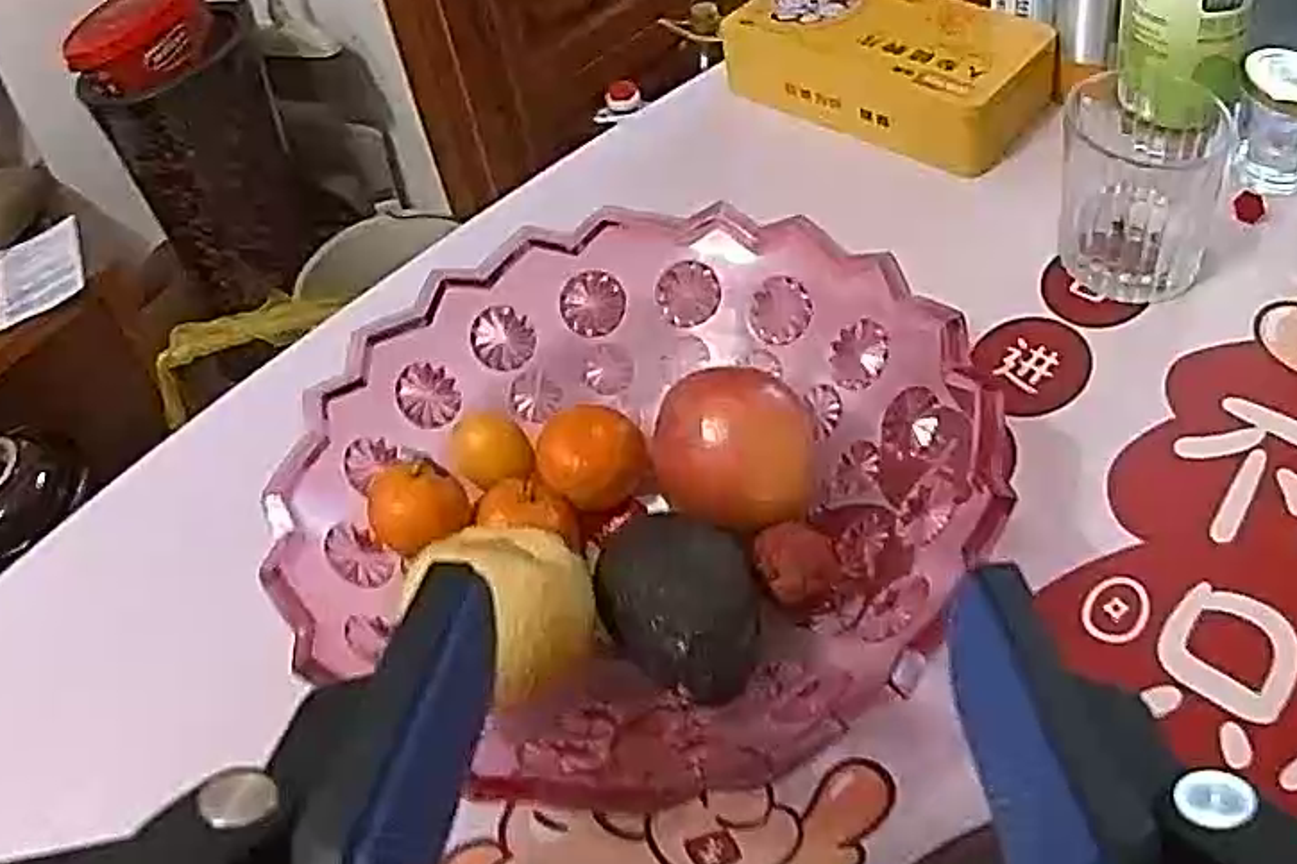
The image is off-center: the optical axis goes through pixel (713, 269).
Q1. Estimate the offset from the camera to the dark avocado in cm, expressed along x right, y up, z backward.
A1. (-1.3, -9.9, -35.5)

